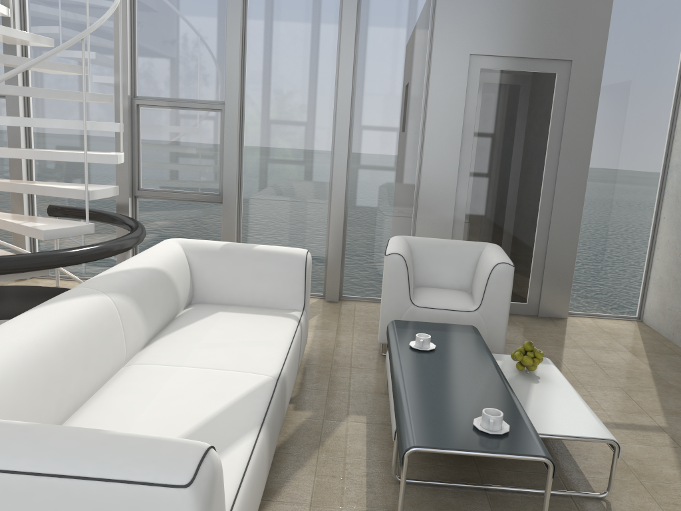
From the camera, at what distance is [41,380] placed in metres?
1.91

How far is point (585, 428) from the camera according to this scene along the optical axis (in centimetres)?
247

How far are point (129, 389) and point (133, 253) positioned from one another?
10.1 feet

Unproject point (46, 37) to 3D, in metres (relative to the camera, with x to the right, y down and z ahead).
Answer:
(-2.22, -1.64, 4.44)

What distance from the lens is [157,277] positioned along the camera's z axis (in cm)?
302

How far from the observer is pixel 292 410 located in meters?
3.06

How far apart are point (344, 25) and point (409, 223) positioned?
5.53ft

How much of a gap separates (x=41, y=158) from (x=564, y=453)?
350 cm

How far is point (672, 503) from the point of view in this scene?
8.06 ft

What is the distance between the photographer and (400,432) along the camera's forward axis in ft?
7.12

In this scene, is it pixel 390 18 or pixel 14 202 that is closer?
pixel 390 18

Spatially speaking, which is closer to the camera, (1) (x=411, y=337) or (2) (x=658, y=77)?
(1) (x=411, y=337)

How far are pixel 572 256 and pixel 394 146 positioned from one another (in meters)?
1.75

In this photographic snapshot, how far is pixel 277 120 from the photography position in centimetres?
493

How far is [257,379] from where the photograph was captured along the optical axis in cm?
250

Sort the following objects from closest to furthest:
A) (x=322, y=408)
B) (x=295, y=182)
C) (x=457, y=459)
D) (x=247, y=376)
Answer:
(x=247, y=376) < (x=457, y=459) < (x=322, y=408) < (x=295, y=182)

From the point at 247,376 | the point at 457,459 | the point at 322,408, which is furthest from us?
the point at 322,408

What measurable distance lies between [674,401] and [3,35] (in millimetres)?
4935

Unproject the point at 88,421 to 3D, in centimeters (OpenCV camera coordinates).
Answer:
(-88, 58, 205)

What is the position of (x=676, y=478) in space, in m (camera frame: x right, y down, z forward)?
(1.51, 1.00, 2.65)

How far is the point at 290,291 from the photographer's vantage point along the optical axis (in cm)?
355

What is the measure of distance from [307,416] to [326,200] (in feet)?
7.91

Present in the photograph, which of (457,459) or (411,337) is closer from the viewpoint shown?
(457,459)
